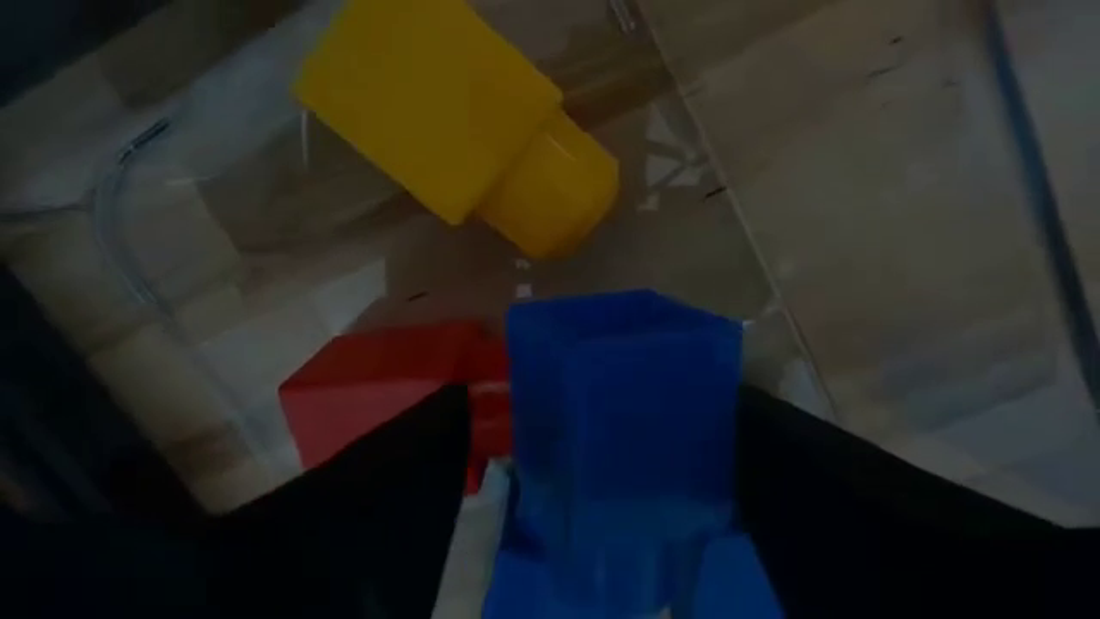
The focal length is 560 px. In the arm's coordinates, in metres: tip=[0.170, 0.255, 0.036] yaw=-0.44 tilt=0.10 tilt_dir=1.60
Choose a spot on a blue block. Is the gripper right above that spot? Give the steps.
Blue block: pixel (628, 413)
Spot straight below the gripper: (605, 411)
Error right in the image: about 0.002 m
Error up in the image: about 0.010 m
Image right, in the arm's axes = (cos(yaw), sin(yaw)) = (cos(-0.44), sin(-0.44)) = (0.905, -0.426)
Image up, in the arm's axes = (-sin(yaw), cos(yaw)) = (0.426, 0.905)
Move = error right * image right + error up * image up = 0.002 * (0.905, -0.426) + 0.010 * (0.426, 0.905) = (0.006, 0.008) m
New position = tip + move = (0.170, 0.255) + (0.006, 0.008) = (0.176, 0.263) m
Length of the move = sqrt(0.006^2 + 0.008^2) = 0.010 m
Lined up (within 0.02 m)? 0.010 < 0.02, so yes
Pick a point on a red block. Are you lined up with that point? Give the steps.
Red block: pixel (370, 404)
Spot straight below the gripper: (605, 411)
Error right in the image: about -0.049 m
Error up in the image: about -0.001 m
Image right, in the arm's axes = (cos(yaw), sin(yaw)) = (cos(-0.44), sin(-0.44)) = (0.905, -0.426)
Image up, in the arm's axes = (-sin(yaw), cos(yaw)) = (0.426, 0.905)
Move = error right * image right + error up * image up = -0.049 * (0.905, -0.426) + (-0.001) * (0.426, 0.905) = (-0.045, 0.020) m
New position = tip + move = (0.170, 0.255) + (-0.045, 0.020) = (0.125, 0.275) m
Length of the move = sqrt((-0.045)^2 + 0.020^2) = 0.049 m
Lined up (within 0.02 m)? 0.049 >= 0.02, so no
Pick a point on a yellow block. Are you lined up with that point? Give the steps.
Yellow block: pixel (456, 110)
Spot straight below the gripper: (605, 411)
Error right in the image: about -0.027 m
Error up in the image: about 0.056 m
Image right, in the arm's axes = (cos(yaw), sin(yaw)) = (cos(-0.44), sin(-0.44)) = (0.905, -0.426)
Image up, in the arm's axes = (-sin(yaw), cos(yaw)) = (0.426, 0.905)
Move = error right * image right + error up * image up = -0.027 * (0.905, -0.426) + 0.056 * (0.426, 0.905) = (-0.001, 0.062) m
New position = tip + move = (0.170, 0.255) + (-0.001, 0.062) = (0.169, 0.317) m
Length of the move = sqrt((-0.001)^2 + 0.062^2) = 0.062 m
Lined up (within 0.02 m)? 0.062 >= 0.02, so no
